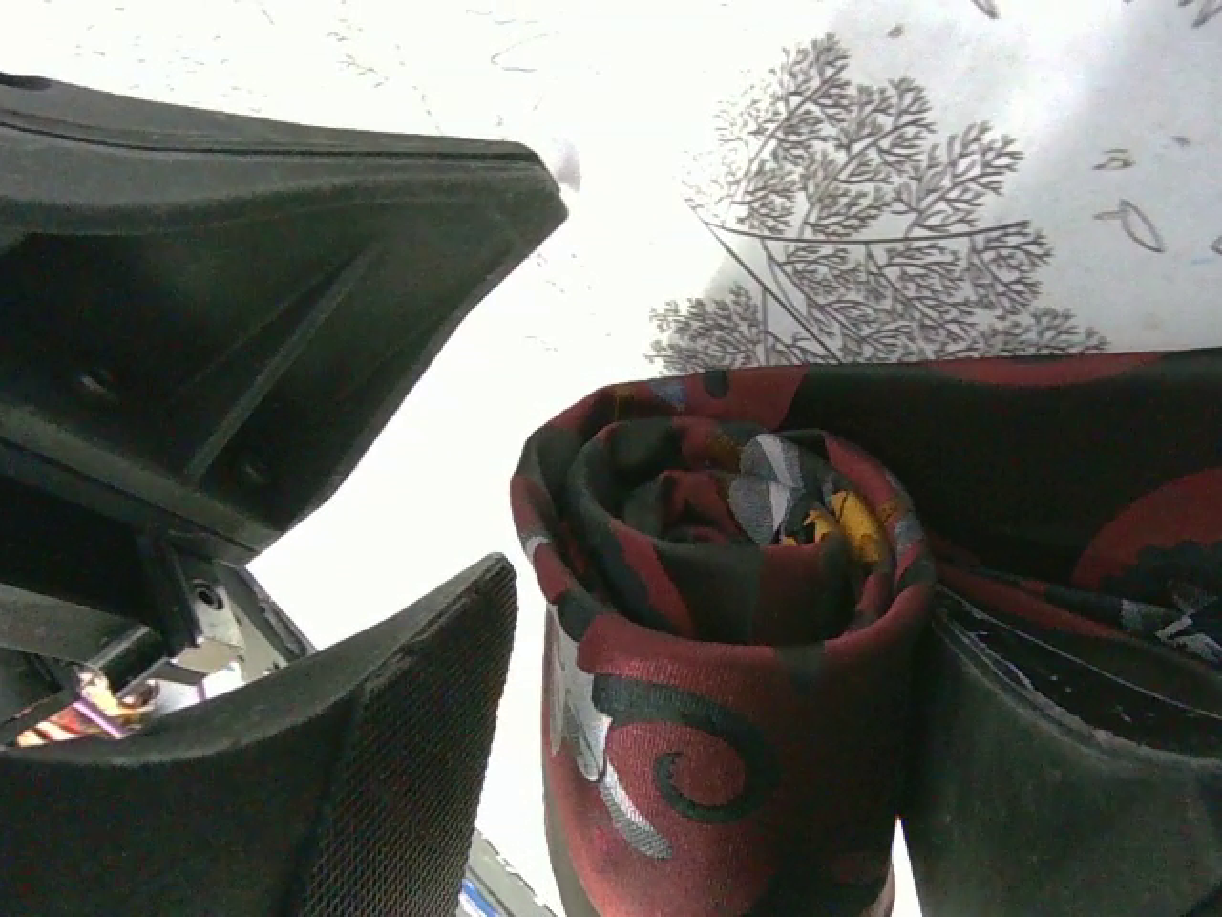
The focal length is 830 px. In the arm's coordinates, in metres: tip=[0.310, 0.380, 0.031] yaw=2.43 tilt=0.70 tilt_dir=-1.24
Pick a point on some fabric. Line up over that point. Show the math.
Fabric: pixel (1112, 478)
Spot straight below the gripper: (765, 507)
Error right in the picture ≈ 0.060 m
Error up in the picture ≈ 0.031 m
Picture right, in the arm's axes = (cos(yaw), sin(yaw)) = (cos(2.43), sin(2.43)) = (-0.757, 0.653)
Picture up, in the arm's axes = (-sin(yaw), cos(yaw)) = (-0.653, -0.757)
Move = error right · picture right + error up · picture up = 0.060 · (-0.757, 0.653) + 0.031 · (-0.653, -0.757) = (-0.066, 0.016) m
Goal = tip + move = (0.310, 0.380) + (-0.066, 0.016) = (0.244, 0.396) m
Length of the move = √((-0.066)² + 0.016²) = 0.068 m
Already lined up (within 0.02 m)? 0.068 ≥ 0.02, so no
